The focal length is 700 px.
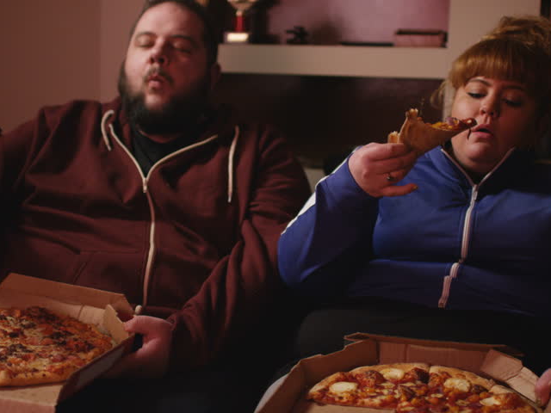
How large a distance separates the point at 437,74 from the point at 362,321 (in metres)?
1.29

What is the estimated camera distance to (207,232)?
1.78 meters

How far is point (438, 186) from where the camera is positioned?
1612 mm

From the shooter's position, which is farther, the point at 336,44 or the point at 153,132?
the point at 336,44

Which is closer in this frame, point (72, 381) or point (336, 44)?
point (72, 381)

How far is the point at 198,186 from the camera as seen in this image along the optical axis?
70.7 inches

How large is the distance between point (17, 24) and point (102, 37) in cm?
65

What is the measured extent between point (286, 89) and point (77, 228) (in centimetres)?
145

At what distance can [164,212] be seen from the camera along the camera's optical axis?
5.79ft

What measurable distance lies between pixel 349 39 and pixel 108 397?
1964 millimetres

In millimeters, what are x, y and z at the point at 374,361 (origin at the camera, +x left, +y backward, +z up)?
(-182, -1310, -288)

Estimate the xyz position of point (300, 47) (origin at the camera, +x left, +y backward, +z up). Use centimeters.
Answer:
(-9, -263, 59)

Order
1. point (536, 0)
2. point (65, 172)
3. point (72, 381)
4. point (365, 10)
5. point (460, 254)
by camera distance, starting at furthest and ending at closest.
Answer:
point (365, 10)
point (536, 0)
point (65, 172)
point (460, 254)
point (72, 381)

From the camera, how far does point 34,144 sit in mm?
1870

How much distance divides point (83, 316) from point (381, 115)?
71.6 inches

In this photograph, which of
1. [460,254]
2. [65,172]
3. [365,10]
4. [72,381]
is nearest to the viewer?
[72,381]

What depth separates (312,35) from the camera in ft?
9.55

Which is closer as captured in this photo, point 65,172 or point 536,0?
point 65,172

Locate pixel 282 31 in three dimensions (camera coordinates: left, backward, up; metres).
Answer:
(-0.03, -2.93, 0.73)

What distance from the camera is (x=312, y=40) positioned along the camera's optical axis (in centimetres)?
291

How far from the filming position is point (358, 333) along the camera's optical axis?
4.19 ft

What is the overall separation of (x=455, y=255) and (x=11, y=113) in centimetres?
229

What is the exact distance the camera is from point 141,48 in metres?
1.91
